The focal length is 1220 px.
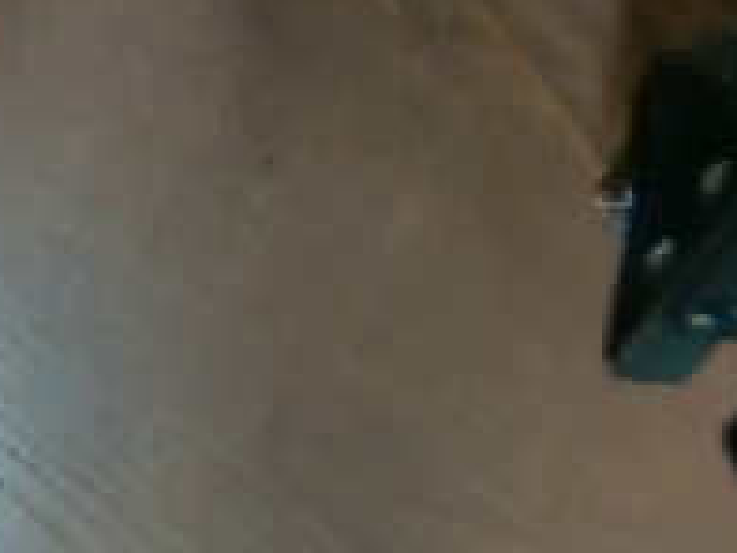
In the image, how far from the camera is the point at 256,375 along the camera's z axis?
0.351 m

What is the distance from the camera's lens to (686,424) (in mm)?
383

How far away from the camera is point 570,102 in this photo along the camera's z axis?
1.200 feet

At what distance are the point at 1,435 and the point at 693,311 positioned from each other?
0.621 feet

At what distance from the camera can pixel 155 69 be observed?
33.8 cm

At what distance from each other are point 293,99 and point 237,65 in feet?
0.060

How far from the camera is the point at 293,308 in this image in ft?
1.155

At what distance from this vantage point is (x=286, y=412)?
1.162ft

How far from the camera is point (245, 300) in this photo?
1.144 ft

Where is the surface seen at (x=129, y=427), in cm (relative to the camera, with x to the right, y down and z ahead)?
(-6.9, 4.4, 34.4)

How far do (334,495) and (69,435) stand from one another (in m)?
0.080

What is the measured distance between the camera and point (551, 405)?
1.222ft

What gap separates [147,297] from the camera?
342 millimetres

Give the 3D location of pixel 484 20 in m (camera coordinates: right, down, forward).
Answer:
(0.030, -0.071, 0.358)

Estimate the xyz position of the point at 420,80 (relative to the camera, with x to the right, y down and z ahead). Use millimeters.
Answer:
(13, -55, 355)
